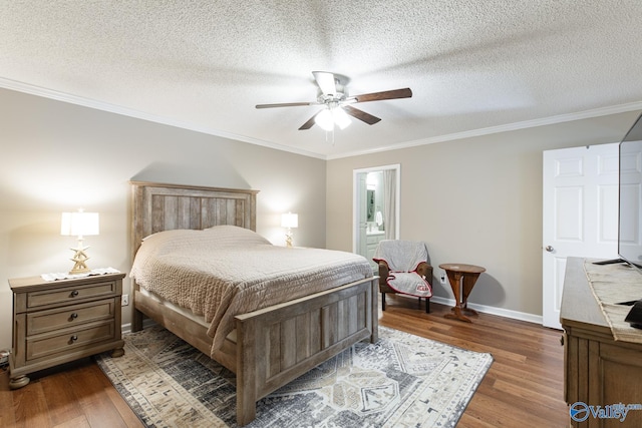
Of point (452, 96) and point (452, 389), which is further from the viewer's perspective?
point (452, 96)

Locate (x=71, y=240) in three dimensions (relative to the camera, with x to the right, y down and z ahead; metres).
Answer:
(-2.40, 0.25, 2.76)

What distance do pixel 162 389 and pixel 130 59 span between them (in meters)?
2.41

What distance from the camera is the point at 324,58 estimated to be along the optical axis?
204 centimetres

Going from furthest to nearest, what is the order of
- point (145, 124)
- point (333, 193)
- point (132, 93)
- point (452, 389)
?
point (333, 193) → point (145, 124) → point (132, 93) → point (452, 389)

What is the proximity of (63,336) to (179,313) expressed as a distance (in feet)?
2.96

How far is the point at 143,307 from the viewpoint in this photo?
9.51 ft

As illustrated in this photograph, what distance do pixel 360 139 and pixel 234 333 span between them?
3270mm

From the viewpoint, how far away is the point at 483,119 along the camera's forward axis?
334 cm

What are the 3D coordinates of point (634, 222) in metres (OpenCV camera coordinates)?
(1.74, 0.04, 1.59)

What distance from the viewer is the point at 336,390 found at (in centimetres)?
206

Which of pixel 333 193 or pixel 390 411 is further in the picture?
pixel 333 193

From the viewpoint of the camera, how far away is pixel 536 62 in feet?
6.87

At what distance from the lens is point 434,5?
1.54m

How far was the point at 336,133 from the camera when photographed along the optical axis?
3.97 meters

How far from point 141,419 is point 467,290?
134 inches

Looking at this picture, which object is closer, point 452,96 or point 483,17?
point 483,17

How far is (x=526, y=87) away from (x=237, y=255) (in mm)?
2983

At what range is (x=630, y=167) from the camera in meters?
1.71

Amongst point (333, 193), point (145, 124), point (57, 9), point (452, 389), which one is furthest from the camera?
point (333, 193)

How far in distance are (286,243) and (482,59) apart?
3455 mm

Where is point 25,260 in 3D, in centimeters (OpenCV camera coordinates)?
(-260, 41, 252)

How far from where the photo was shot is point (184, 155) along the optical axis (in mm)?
3541
